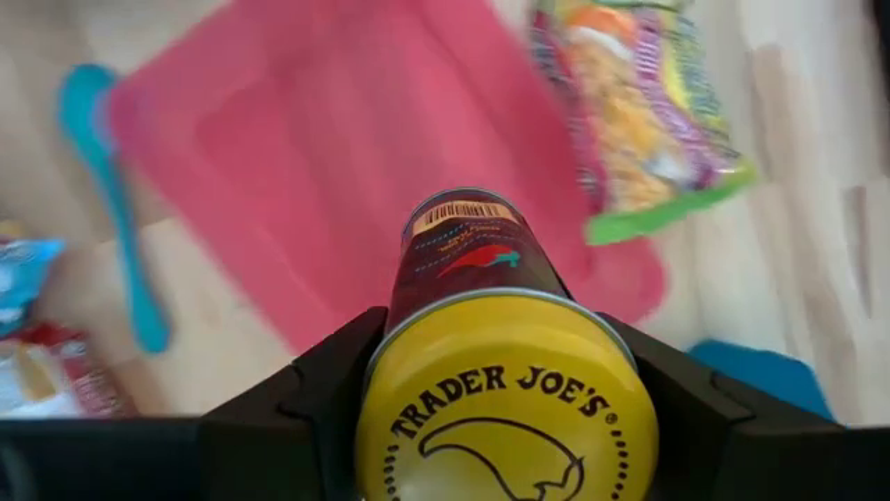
Operator check: the colourful snack packet at (640, 118) left or right of TCP? Tell me briefly.
Going by the photo, right.
can u tell if the red tray at (320, 153) is left or right of gripper
Answer in a sentence.
It's left for the red tray at (320, 153).
What's the remaining forward stroke to the red tray at (320, 153) in inches? Answer in a sentence.
I'd say 8 inches.
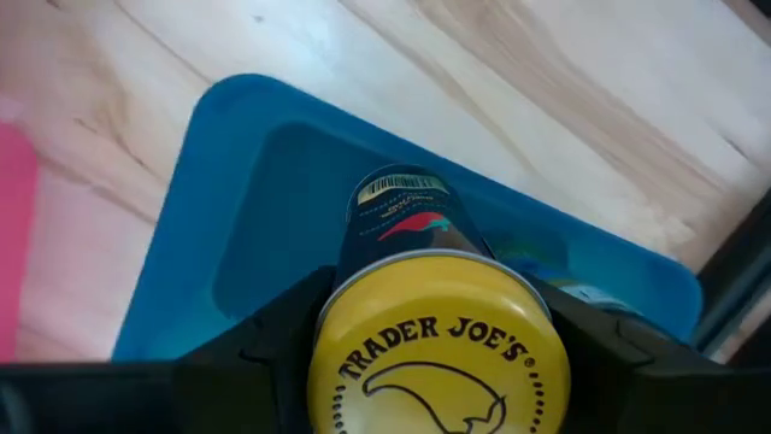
Operator check: the blue tray at (229, 181) left or right of TCP? Tell me briefly.
Going by the photo, left.
What's the remaining forward stroke to the blue tray at (229, 181) in inches? Answer in a sentence.
I'd say 3 inches.
